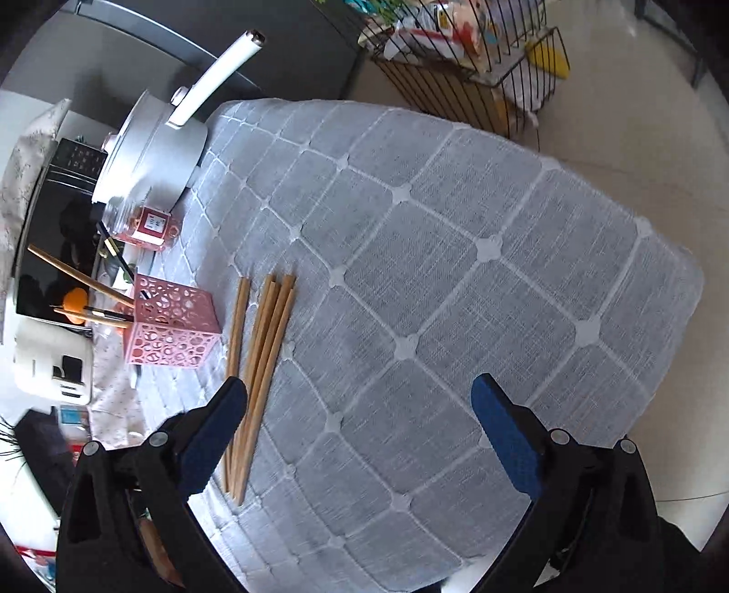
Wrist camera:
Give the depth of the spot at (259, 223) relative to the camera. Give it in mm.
264 mm.
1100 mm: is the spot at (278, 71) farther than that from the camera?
No.
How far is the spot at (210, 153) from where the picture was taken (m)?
0.386 m.
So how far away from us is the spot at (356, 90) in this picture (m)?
0.647 m.
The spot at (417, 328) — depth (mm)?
157 mm.
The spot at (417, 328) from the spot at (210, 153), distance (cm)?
45.8 cm.
